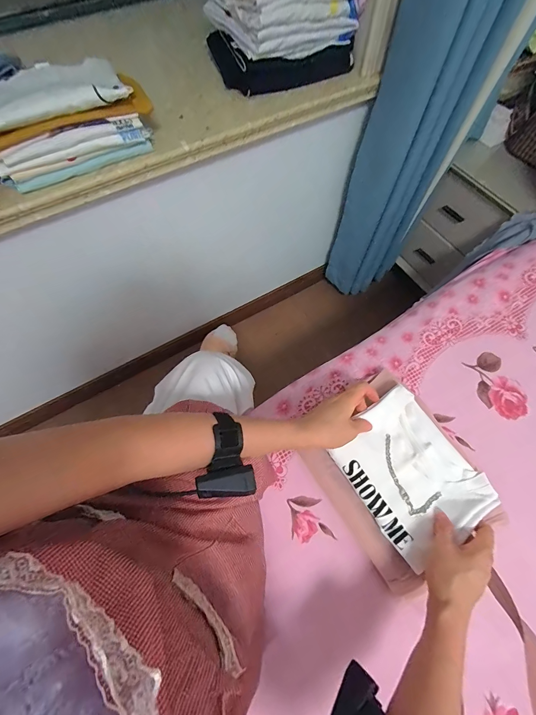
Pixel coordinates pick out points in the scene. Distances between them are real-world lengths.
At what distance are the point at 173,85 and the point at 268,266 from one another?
0.53 metres

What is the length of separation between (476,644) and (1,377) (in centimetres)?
103.8

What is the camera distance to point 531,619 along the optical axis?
45.4 cm

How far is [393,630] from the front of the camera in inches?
16.80

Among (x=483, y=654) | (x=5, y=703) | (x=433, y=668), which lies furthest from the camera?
(x=483, y=654)

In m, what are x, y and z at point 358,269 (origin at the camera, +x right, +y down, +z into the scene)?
(0.323, -0.313, 1.113)

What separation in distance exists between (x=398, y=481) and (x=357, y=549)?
12.1 centimetres

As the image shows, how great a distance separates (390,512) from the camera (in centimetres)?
45.0

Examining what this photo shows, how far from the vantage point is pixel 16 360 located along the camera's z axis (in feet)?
2.45

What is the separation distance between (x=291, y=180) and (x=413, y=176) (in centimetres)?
31.5

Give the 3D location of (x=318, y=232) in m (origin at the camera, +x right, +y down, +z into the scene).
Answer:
(0.172, -0.425, 1.059)

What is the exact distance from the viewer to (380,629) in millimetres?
431

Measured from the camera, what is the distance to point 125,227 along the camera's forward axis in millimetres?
692

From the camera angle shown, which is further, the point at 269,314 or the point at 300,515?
the point at 269,314

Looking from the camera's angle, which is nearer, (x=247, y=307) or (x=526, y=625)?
(x=526, y=625)

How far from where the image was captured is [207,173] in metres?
0.69

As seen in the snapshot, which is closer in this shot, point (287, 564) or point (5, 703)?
point (5, 703)

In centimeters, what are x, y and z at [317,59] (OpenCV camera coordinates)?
(10.8, -64.3, 67.2)

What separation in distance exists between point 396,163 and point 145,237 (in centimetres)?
64.6

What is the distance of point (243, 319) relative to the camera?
4.034ft

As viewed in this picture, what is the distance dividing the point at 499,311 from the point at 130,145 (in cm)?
78.8

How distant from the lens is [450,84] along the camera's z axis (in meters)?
0.63

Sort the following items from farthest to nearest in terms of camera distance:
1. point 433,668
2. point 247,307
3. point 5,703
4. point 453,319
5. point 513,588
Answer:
point 247,307
point 453,319
point 513,588
point 433,668
point 5,703
